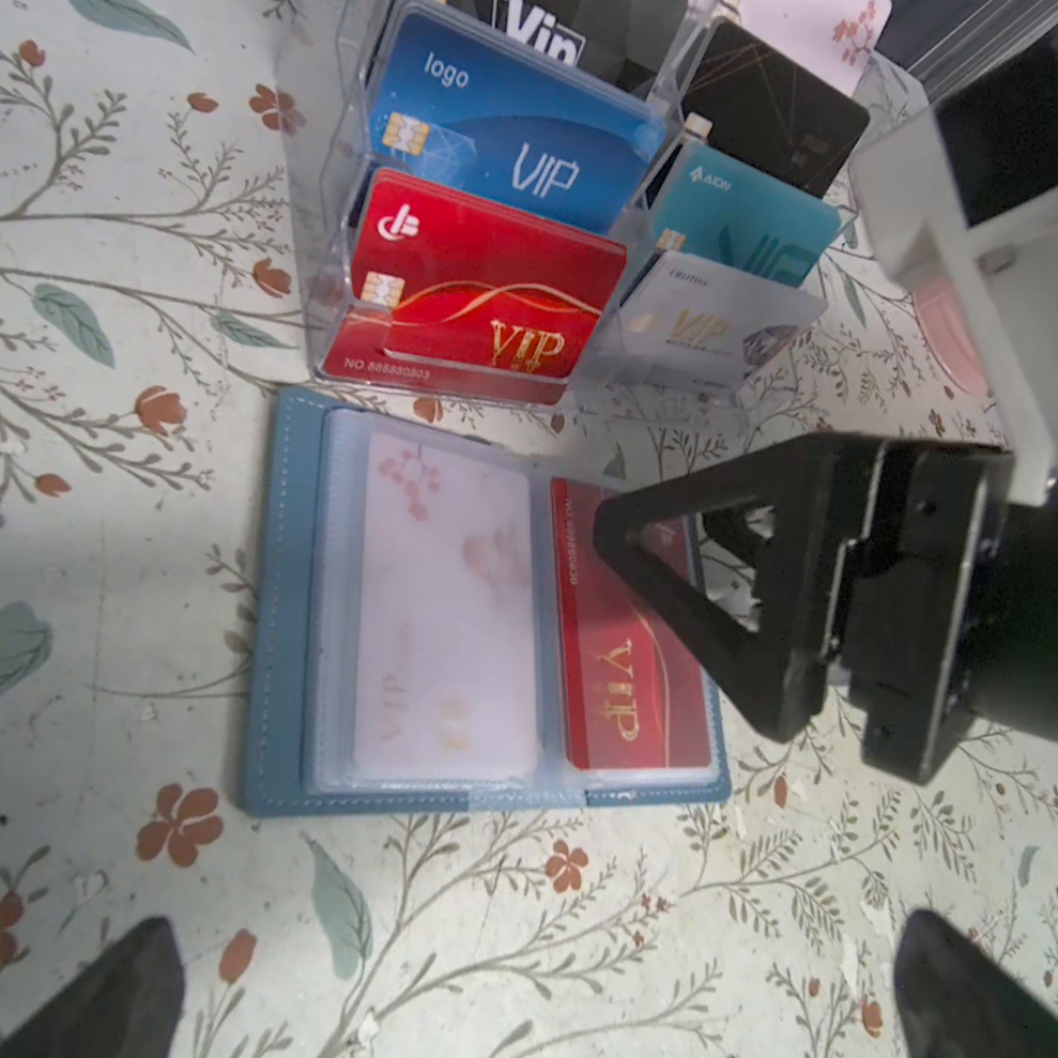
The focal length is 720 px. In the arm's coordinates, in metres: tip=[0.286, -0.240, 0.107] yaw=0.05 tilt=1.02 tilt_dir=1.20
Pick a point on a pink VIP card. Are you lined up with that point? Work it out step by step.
Pink VIP card: pixel (808, 4)
Spot straight below the gripper: (297, 932)
Error right in the image ≈ 0.104 m
Error up in the image ≈ 0.263 m
Image right, in the arm's axes = (cos(yaw), sin(yaw)) = (cos(0.05), sin(0.05)) = (0.999, 0.050)
Image up, in the arm's axes = (-sin(yaw), cos(yaw)) = (-0.050, 0.999)
Move = error right · image right + error up · image up = 0.104 · (0.999, 0.050) + 0.263 · (-0.050, 0.999) = (0.091, 0.268) m
Target = tip + move = (0.286, -0.240) + (0.091, 0.268) = (0.377, 0.028) m
Length of the move = √(0.091² + 0.268²) = 0.283 m
Lined up (within 0.02 m)? 0.283 ≥ 0.02, so no
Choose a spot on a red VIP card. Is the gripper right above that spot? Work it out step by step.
Red VIP card: pixel (637, 700)
Spot straight below the gripper: (297, 932)
Error right in the image ≈ 0.093 m
Error up in the image ≈ 0.058 m
Image right, in the arm's axes = (cos(yaw), sin(yaw)) = (cos(0.05), sin(0.05)) = (0.999, 0.050)
Image up, in the arm's axes = (-sin(yaw), cos(yaw)) = (-0.050, 0.999)
Move = error right · image right + error up · image up = 0.093 · (0.999, 0.050) + 0.058 · (-0.050, 0.999) = (0.090, 0.063) m
Target = tip + move = (0.286, -0.240) + (0.090, 0.063) = (0.376, -0.177) m
Length of the move = √(0.090² + 0.063²) = 0.110 m
Lined up (within 0.02 m)? 0.110 ≥ 0.02, so no
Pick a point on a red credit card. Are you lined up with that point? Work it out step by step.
Red credit card: pixel (480, 281)
Spot straight below the gripper: (297, 932)
Error right in the image ≈ 0.021 m
Error up in the image ≈ 0.160 m
Image right, in the arm's axes = (cos(yaw), sin(yaw)) = (cos(0.05), sin(0.05)) = (0.999, 0.050)
Image up, in the arm's axes = (-sin(yaw), cos(yaw)) = (-0.050, 0.999)
Move = error right · image right + error up · image up = 0.021 · (0.999, 0.050) + 0.160 · (-0.050, 0.999) = (0.013, 0.161) m
Target = tip + move = (0.286, -0.240) + (0.013, 0.161) = (0.299, -0.079) m
Length of the move = √(0.013² + 0.161²) = 0.162 m
Lined up (within 0.02 m)? 0.162 ≥ 0.02, so no
